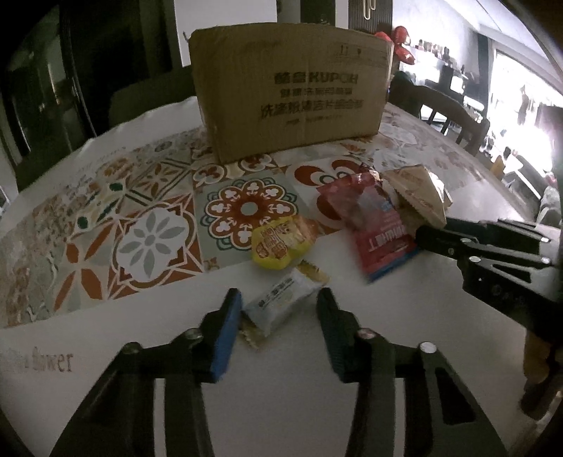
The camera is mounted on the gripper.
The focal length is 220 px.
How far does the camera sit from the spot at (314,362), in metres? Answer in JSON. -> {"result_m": 0.102}
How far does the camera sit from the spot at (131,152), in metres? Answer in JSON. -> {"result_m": 0.283}
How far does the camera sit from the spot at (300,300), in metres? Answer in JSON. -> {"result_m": 0.119}
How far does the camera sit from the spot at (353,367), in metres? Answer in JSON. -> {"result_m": 0.061}
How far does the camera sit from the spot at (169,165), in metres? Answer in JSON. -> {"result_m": 0.234}
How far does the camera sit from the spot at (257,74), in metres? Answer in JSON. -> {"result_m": 0.154}
